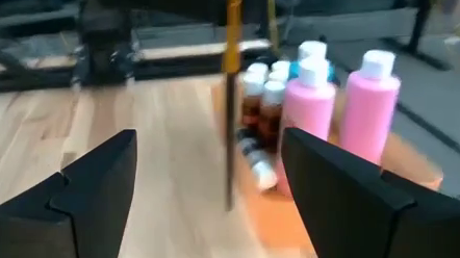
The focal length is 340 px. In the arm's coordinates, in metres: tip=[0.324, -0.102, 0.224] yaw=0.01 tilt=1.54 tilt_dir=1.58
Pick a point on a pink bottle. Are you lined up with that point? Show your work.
Pink bottle: pixel (372, 86)
Going straight down, the gripper lands at: (216, 138)
Gap right in the picture ≈ 0.183 m
Gap up in the picture ≈ 0.229 m
Picture right, in the arm's axes = (cos(yaw), sin(yaw)) = (cos(0.01), sin(0.01)) = (1.000, 0.010)
Picture up, in the arm's axes = (-sin(yaw), cos(yaw)) = (-0.010, 1.000)
Move = gap right · picture right + gap up · picture up = 0.183 · (1.000, 0.010) + 0.229 · (-0.010, 1.000) = (0.181, 0.231) m
Goal = tip + move = (0.324, -0.102) + (0.181, 0.231) = (0.505, 0.129) m
Length of the move = √(0.181² + 0.231²) = 0.293 m
Lined up (within 0.02 m)? 0.293 ≥ 0.02, so no
